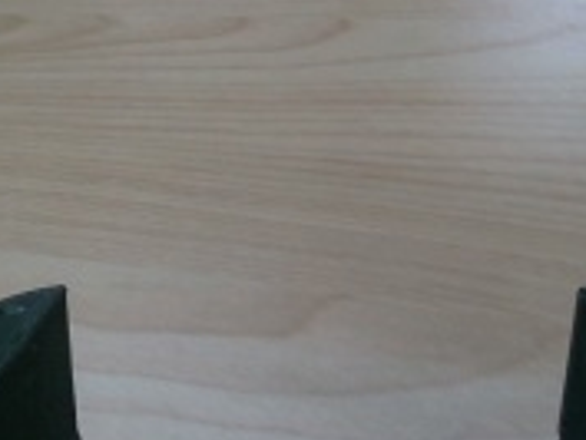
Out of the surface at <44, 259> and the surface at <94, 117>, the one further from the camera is the surface at <94, 117>.
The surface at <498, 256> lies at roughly 17.3 centimeters from the camera.
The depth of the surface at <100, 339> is 17.7 centimeters.
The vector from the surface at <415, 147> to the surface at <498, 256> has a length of 4.0 centimeters.
